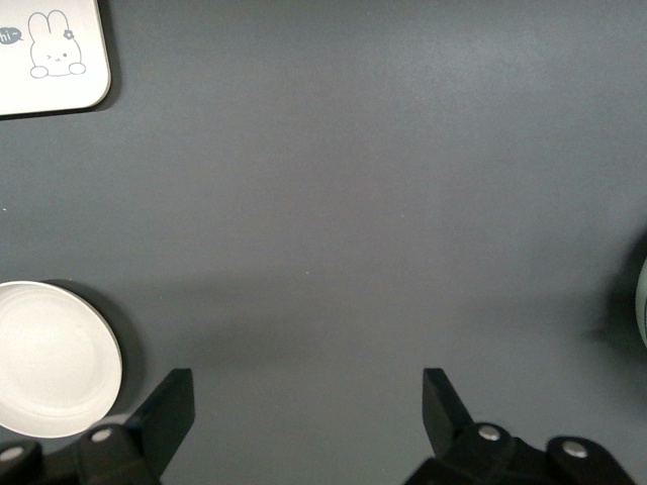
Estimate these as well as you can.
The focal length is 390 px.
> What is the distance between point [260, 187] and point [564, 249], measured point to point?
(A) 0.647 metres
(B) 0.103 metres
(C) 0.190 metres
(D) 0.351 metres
(D) 0.351 metres
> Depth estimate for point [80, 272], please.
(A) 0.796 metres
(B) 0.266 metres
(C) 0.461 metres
(C) 0.461 metres
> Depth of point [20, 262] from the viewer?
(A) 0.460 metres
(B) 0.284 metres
(A) 0.460 metres
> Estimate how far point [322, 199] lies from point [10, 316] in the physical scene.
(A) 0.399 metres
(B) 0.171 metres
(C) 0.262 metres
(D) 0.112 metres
(A) 0.399 metres
